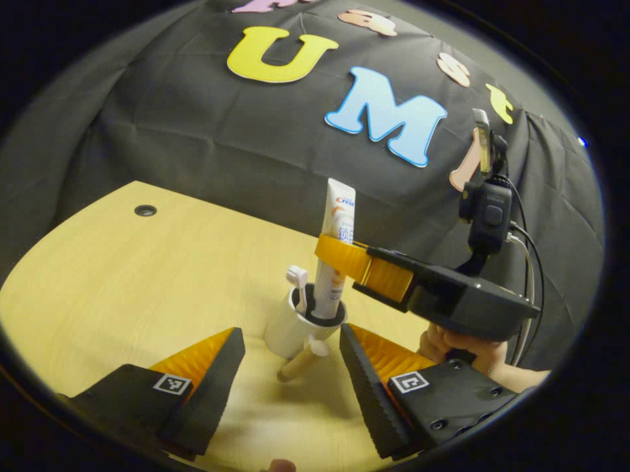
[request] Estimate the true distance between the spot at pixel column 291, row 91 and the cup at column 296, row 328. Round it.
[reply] The vector from the spot at pixel column 291, row 91 to the cup at column 296, row 328 has a length of 25 inches.
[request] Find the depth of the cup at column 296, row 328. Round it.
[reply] As far as I can tell, the cup at column 296, row 328 is 9 inches from the camera.
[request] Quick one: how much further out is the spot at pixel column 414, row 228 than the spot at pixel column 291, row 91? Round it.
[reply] The difference in camera distance, the spot at pixel column 414, row 228 minus the spot at pixel column 291, row 91, is 13 inches.
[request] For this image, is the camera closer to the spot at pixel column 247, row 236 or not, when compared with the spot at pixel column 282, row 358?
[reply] No.
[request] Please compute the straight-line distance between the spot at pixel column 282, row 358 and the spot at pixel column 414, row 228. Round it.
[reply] The spot at pixel column 282, row 358 and the spot at pixel column 414, row 228 are 29 inches apart.
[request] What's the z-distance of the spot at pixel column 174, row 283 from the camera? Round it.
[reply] The distance from the camera to the spot at pixel column 174, row 283 is 11 inches.
